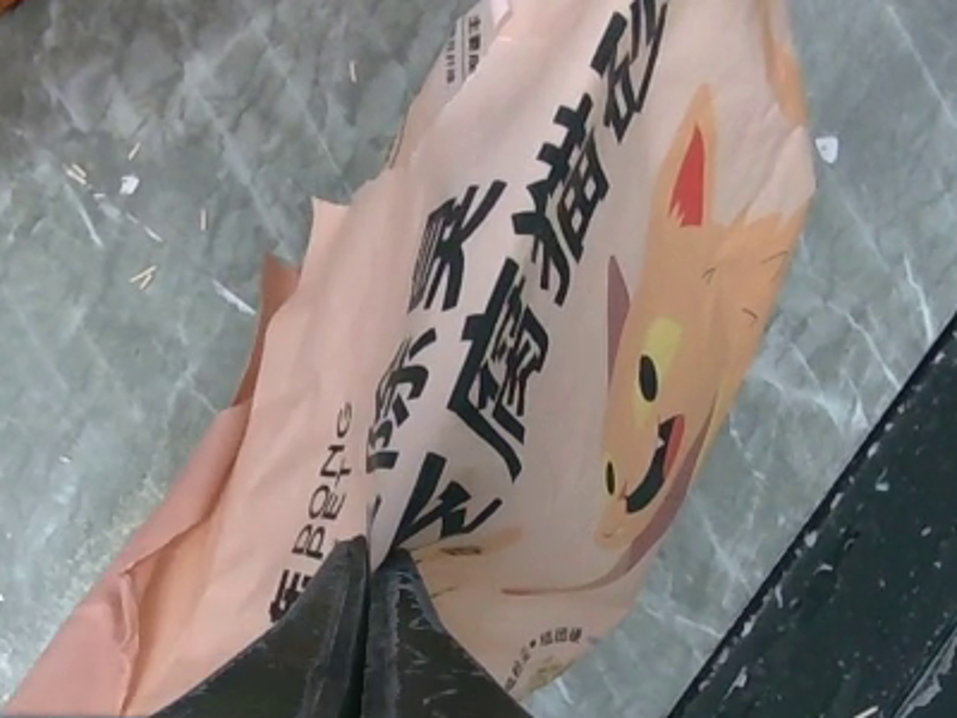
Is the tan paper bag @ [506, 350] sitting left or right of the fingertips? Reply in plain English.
To line up with the tan paper bag @ [506, 350], the gripper must shift right.
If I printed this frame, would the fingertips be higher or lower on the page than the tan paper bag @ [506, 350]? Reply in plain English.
In the frame, the fingertips appear lower than the tan paper bag @ [506, 350].
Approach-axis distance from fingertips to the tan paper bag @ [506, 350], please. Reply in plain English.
The remaining forward travel before the fingers are even with the tan paper bag @ [506, 350] is 3.2 centimeters.
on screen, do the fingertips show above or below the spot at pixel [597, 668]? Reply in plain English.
In the image, the fingertips are above the spot at pixel [597, 668].
